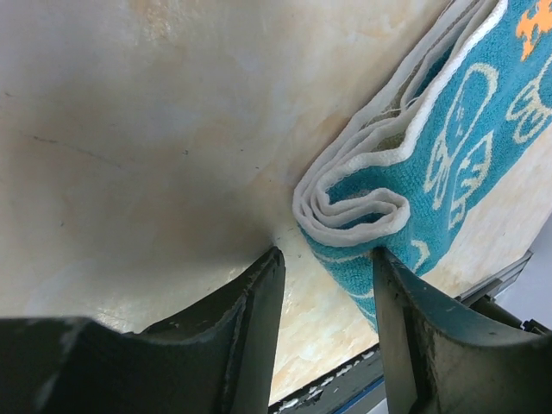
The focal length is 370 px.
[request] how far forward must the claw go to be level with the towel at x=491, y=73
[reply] 6.6 centimeters.
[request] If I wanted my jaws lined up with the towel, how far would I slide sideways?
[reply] 7.1 centimeters right.
